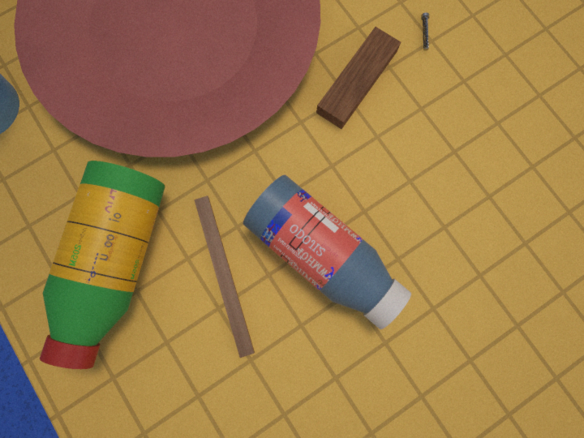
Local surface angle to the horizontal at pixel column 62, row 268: 23°
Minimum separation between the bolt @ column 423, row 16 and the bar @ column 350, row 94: 1.9 cm
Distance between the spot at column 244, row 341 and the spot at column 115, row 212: 11.4 cm
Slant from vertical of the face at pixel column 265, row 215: 63°
